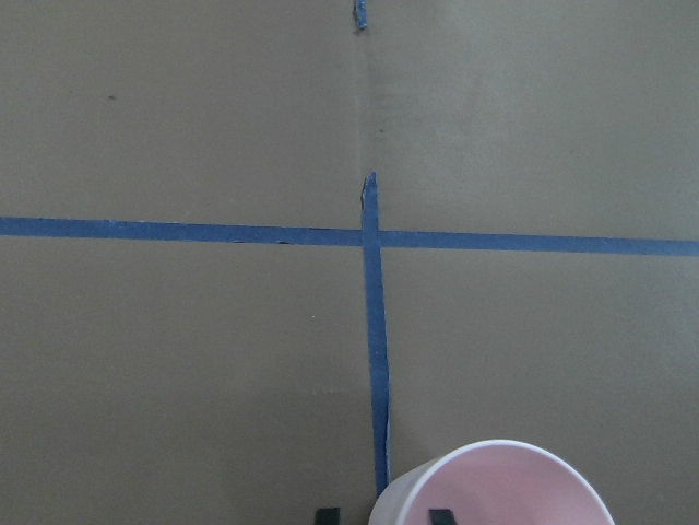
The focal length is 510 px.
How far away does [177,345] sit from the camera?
0.239 m

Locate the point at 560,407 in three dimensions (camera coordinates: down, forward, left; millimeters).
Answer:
(72, 259, -108)

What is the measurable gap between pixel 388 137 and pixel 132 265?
0.158 m

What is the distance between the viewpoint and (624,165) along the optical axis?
1.058 ft

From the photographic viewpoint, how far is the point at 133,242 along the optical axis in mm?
253

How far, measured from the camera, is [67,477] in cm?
21.3

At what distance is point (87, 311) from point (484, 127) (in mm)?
245

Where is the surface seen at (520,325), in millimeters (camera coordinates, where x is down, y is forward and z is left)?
(32, 272, -91)

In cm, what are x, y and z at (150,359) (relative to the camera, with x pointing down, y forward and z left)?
(4.3, 23.5, 9.2)

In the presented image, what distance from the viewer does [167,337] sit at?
0.240 meters

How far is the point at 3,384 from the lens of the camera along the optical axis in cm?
22.1

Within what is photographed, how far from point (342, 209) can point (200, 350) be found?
0.343ft

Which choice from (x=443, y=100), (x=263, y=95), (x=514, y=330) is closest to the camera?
(x=514, y=330)

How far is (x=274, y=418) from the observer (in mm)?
235

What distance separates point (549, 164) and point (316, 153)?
0.144 meters

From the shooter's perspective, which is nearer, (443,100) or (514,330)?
(514,330)

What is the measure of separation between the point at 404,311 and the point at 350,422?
2.47 inches

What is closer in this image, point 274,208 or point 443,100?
point 274,208

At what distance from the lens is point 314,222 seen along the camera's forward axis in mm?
273

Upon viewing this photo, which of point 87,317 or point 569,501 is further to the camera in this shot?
point 87,317

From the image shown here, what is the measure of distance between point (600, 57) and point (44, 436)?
1.312 feet

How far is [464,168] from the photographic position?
0.301m

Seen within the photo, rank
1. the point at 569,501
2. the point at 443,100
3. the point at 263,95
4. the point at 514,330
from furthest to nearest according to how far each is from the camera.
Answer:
the point at 443,100 > the point at 263,95 > the point at 514,330 > the point at 569,501
